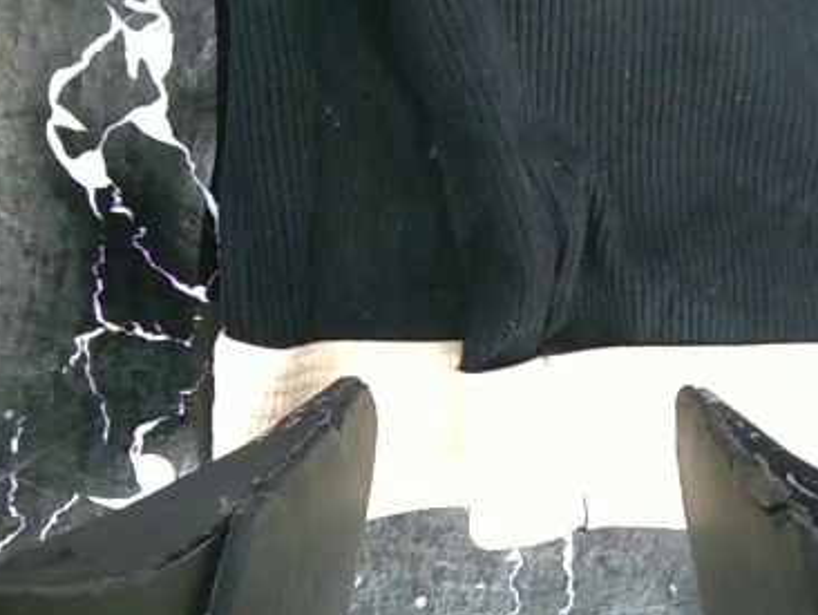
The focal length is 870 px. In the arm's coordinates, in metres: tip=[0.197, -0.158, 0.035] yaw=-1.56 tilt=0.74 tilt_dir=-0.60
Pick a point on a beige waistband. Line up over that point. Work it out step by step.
Beige waistband: at (548, 446)
Where the gripper would land: (516, 395)
Error right in the image ≈ 0.006 m
Error up in the image ≈ -0.010 m
Image right, in the arm's axes = (cos(yaw), sin(yaw)) = (cos(-1.56), sin(-1.56)) = (0.011, -1.000)
Image up, in the arm's axes = (-sin(yaw), cos(yaw)) = (1.000, 0.011)
Move = error right × image right + error up × image up = 0.006 × (0.011, -1.000) + (-0.010) × (1.000, 0.011) = (-0.010, -0.006) m
Goal = tip + move = (0.197, -0.158) + (-0.010, -0.006) = (0.187, -0.164) m
Length of the move = √((-0.010)² + (-0.006)²) = 0.012 m
Lined up before the move (within 0.02 m)? 0.012 < 0.02, so yes
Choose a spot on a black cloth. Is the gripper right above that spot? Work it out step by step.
Black cloth: at (573, 5)
Where the gripper would land: (516, 395)
Error right in the image ≈ 0.016 m
Error up in the image ≈ 0.066 m
Image right, in the arm's axes = (cos(yaw), sin(yaw)) = (cos(-1.56), sin(-1.56)) = (0.011, -1.000)
Image up, in the arm's axes = (-sin(yaw), cos(yaw)) = (1.000, 0.011)
Move = error right × image right + error up × image up = 0.016 × (0.011, -1.000) + 0.066 × (1.000, 0.011) = (0.066, -0.015) m
Goal = tip + move = (0.197, -0.158) + (0.066, -0.015) = (0.263, -0.173) m
Length of the move = √(0.066² + (-0.015)²) = 0.068 m
Lined up (within 0.02 m)? 0.068 ≥ 0.02, so no
